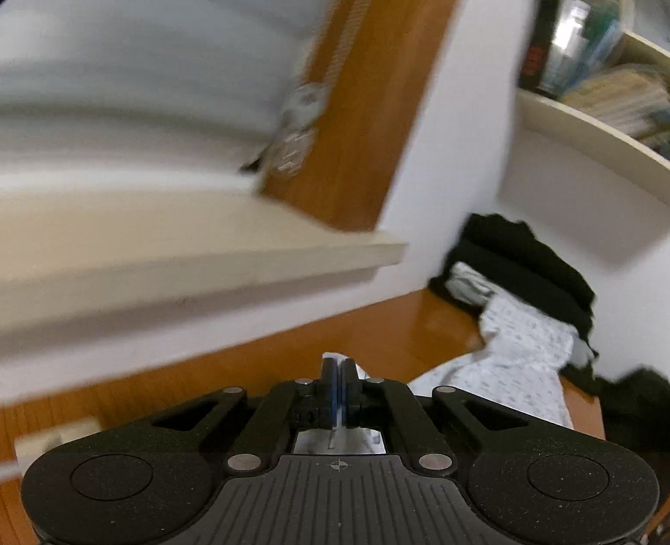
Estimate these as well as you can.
- closest between pixel (243,374) and pixel (493,237): pixel (243,374)
- range to pixel (494,368) (centimetres): 38.6
- pixel (260,137) depth value (centimetres): 28.2
- closer to camera (pixel (513,347) vs pixel (255,449)): pixel (255,449)
- pixel (531,326) depth (centimetres): 49.7
- estimated 3D distance, pixel (493,237) to pixel (531,326) (centimetres): 18.6
